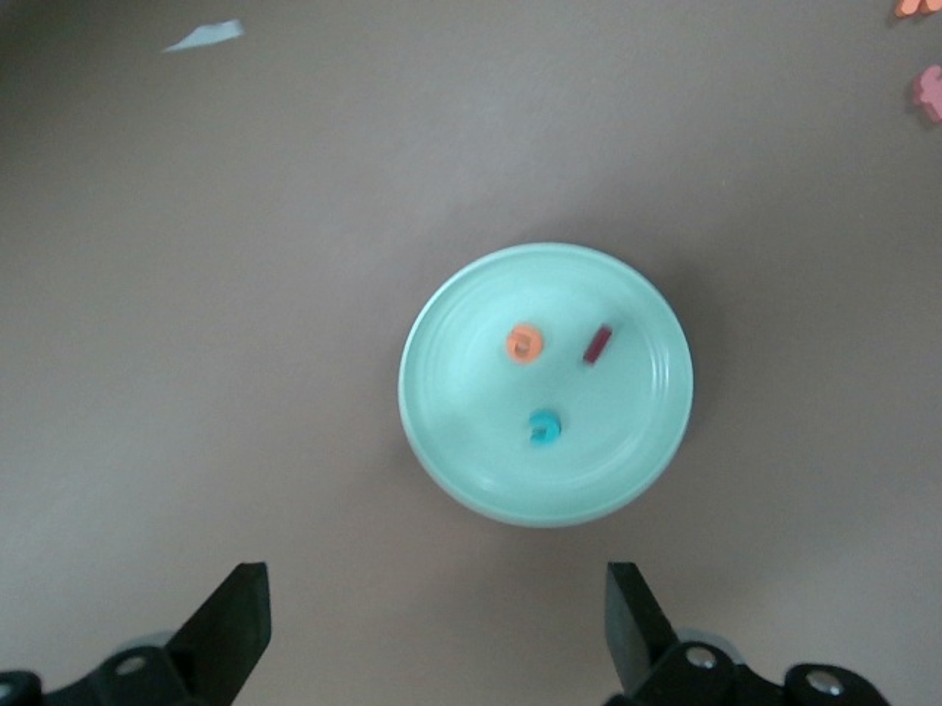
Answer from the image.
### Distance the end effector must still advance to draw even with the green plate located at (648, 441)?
~234 mm

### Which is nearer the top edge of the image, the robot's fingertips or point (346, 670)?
The robot's fingertips

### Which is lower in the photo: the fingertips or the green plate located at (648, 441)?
The fingertips

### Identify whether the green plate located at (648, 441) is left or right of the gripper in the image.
Right

